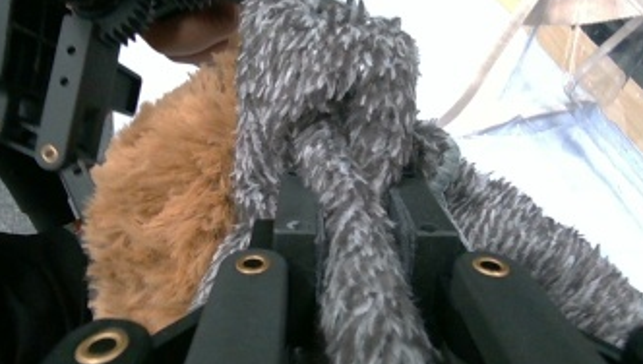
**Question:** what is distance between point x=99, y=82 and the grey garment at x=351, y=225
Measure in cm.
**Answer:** 11.9

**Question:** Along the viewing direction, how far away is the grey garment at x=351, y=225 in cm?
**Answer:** 7.9

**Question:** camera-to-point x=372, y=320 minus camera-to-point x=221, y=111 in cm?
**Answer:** -7.0

